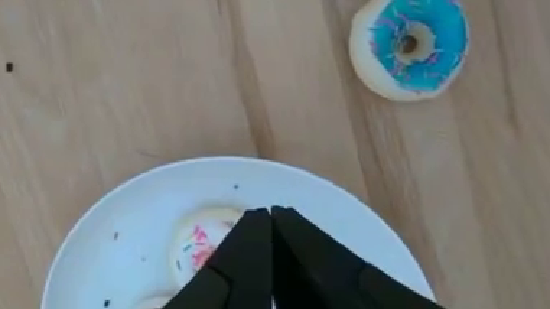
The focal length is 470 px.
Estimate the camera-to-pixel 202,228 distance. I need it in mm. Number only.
230
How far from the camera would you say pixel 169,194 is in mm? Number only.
222
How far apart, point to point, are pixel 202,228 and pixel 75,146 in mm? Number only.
79
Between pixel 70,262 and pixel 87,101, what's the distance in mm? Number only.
81
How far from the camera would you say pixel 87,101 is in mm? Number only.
229
